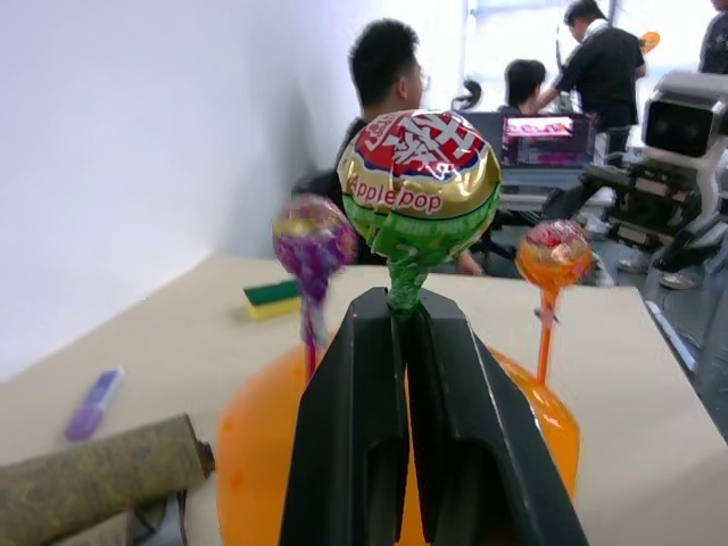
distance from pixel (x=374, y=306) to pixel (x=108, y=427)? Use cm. Just about 49.1 cm.
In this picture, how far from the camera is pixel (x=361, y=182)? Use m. About 0.085 m from the camera.
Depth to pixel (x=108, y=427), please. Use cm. 46.7 cm from the camera.
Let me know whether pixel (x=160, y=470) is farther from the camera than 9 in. yes
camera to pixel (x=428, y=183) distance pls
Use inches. Pixel (x=428, y=183) sits about 3.1 in away.
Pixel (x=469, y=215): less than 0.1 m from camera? yes
